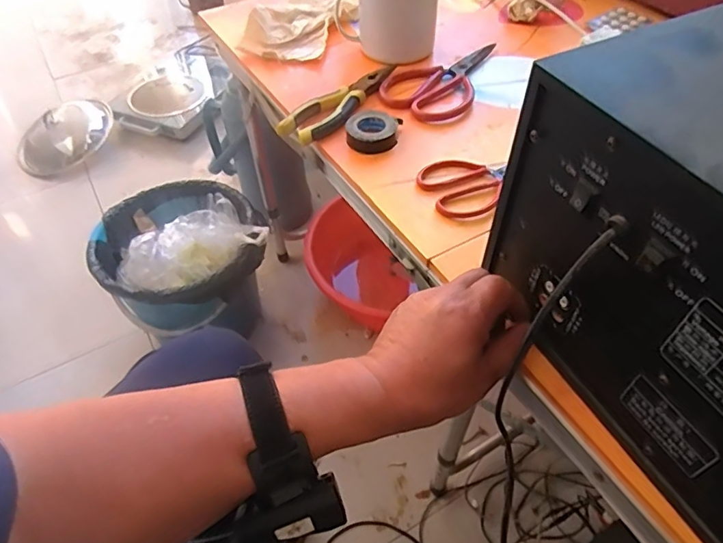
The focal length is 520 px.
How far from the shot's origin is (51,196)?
139.2cm

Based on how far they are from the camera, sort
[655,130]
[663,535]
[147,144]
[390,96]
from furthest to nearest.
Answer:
[147,144], [390,96], [663,535], [655,130]

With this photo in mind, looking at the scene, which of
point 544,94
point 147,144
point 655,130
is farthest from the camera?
point 147,144

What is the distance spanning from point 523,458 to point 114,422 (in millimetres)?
727

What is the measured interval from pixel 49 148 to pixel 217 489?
1.500 metres

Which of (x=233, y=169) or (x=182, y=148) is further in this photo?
(x=182, y=148)

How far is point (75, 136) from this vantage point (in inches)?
55.76

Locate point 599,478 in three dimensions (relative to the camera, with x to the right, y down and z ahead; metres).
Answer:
(0.164, 0.142, 0.355)

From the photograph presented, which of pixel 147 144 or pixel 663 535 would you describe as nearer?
pixel 663 535

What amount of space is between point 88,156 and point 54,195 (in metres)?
0.138

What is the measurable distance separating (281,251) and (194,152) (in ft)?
1.755

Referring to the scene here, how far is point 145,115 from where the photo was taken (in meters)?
1.514

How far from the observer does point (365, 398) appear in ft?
1.056

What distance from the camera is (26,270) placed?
130.4 cm

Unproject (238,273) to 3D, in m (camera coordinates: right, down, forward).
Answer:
(-0.205, 0.003, 0.862)

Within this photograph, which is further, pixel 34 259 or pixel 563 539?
pixel 34 259

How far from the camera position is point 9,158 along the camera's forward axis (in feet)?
4.715

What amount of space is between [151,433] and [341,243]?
0.902m

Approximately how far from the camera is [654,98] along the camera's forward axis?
0.255 metres

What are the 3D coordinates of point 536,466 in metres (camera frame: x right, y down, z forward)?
(0.282, 0.314, 0.836)

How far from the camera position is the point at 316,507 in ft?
1.095

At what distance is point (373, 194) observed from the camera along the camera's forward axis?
500 mm

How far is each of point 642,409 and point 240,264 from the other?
67.8cm
